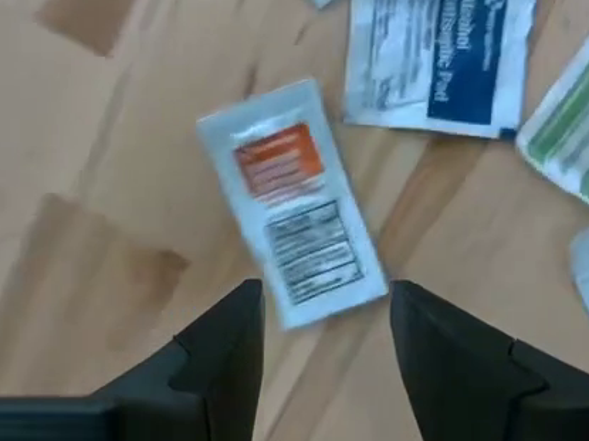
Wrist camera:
Q: After a quarter turn clockwise of the image, which of the orange label at (x=280, y=160) or the dark-blue label at (x=444, y=48) lies closer to the left edge?
A: the orange label
Q: Suppose a light puff of air blows the dark-blue label at (x=444, y=48) slightly toward the camera's left. Do the dark-blue label at (x=444, y=48) and the orange label at (x=280, y=160) end up further apart or closer together?
A: closer together
Q: Would lifting the dark-blue label at (x=444, y=48) straight up in the picture leave it on the left side of the image?
A: no
